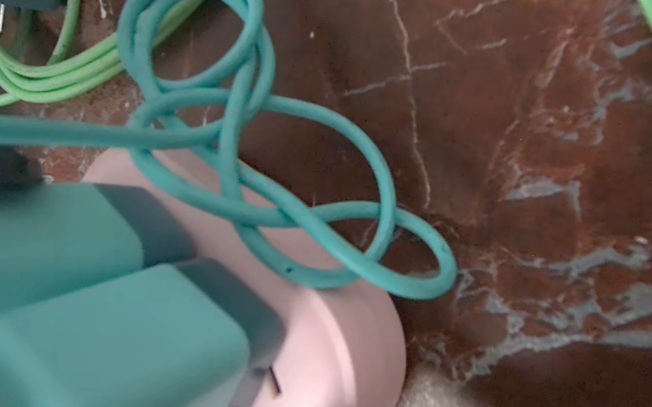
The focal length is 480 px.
Prompt: Which is at a greater distance from the camera, the spot at <615, 392> or the spot at <257, 1>? Reply in plain English.
Response: The spot at <257, 1>, I'd say.

Prompt: How far away does the spot at <136, 27> sit from the point where this was shot? Use centimetres. Reply in plain English.
Response: Around 12.3 centimetres.

Prompt: Say the depth of the spot at <367, 394>. Use centimetres. Reply in plain English.
Response: 10.0 centimetres or so.

